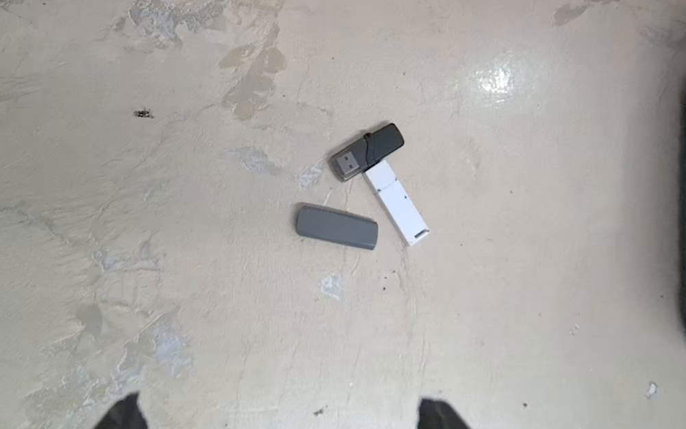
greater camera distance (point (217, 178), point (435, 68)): point (435, 68)
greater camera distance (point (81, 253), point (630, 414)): point (630, 414)
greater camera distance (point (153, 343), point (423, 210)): point (423, 210)
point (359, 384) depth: 0.305 m
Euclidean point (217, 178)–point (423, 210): 0.143 m
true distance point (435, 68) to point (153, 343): 0.265 m
